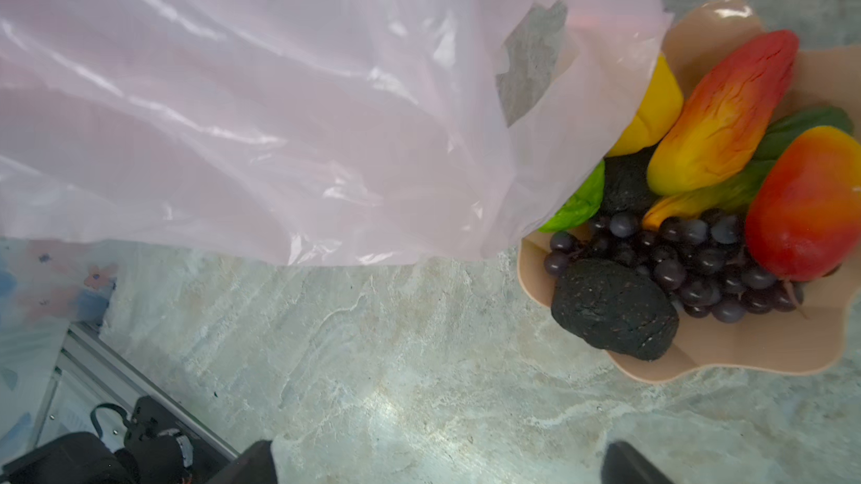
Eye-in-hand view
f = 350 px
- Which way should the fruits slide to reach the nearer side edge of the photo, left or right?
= right
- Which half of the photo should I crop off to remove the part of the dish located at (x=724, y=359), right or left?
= right
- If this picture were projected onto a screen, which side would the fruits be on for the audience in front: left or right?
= right
